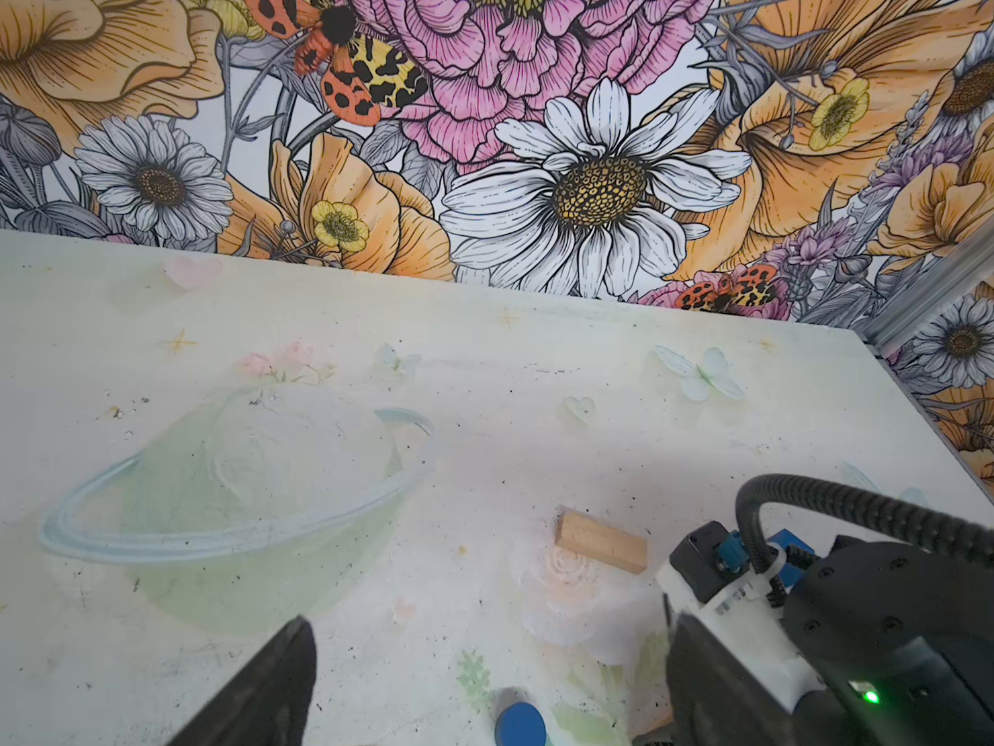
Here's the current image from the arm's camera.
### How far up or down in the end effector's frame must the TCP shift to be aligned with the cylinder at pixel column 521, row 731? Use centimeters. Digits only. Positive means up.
-21.8

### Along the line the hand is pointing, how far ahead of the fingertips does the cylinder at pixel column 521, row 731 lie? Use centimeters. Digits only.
10.1

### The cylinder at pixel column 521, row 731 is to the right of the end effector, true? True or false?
True.

